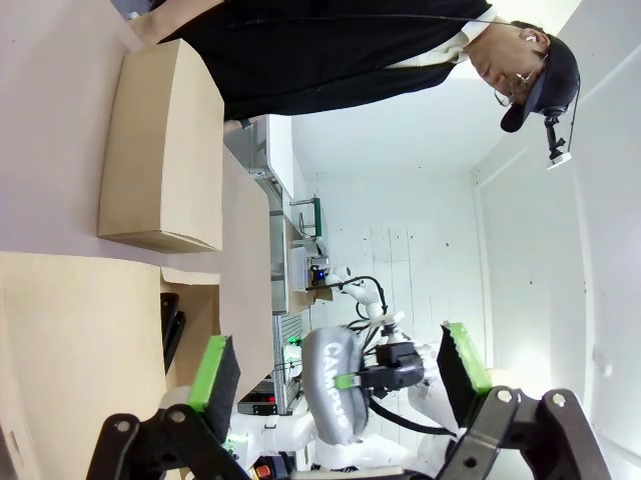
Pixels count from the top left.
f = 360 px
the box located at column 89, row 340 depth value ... 223 millimetres.
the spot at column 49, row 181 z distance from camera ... 269 millimetres.
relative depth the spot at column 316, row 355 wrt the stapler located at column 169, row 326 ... 96 millimetres.
